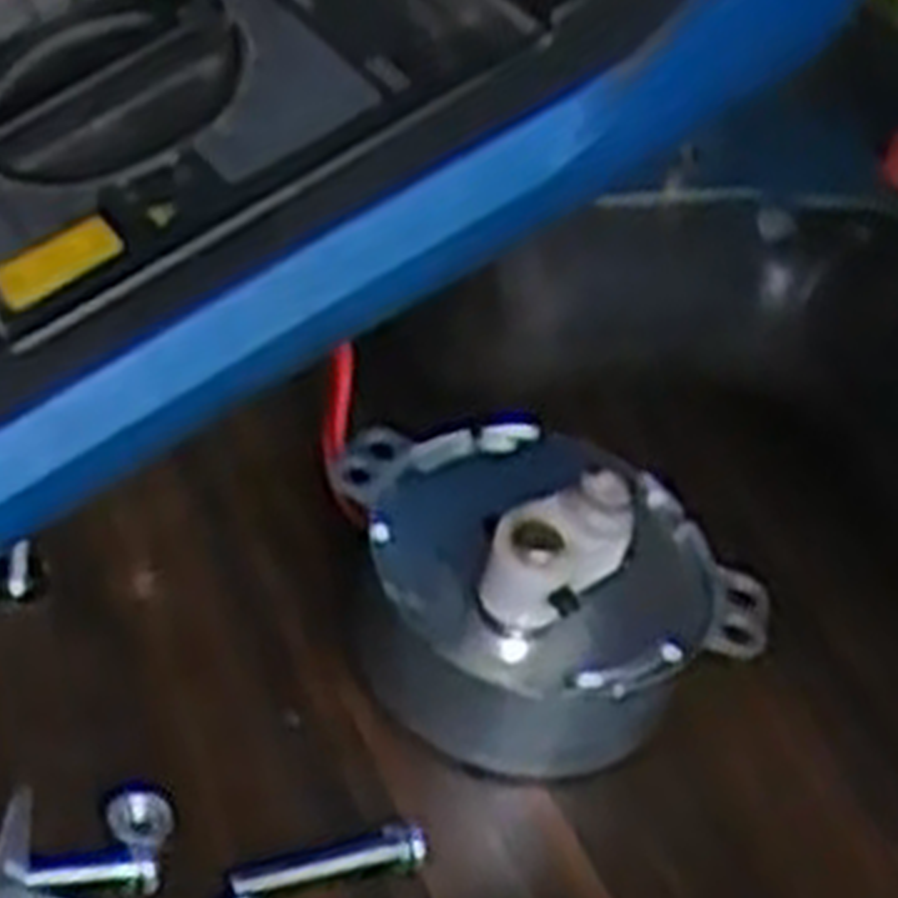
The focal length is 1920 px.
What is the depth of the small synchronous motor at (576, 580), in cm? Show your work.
Edge pixels: (358, 599), (769, 599)
Physical size ≈ 5.9 cm
Size in the image = 769 − 358 = 411 px
Depth = focal length × physical size / size in the image = 1920 × 5.9 / 411 = 27.6 cm
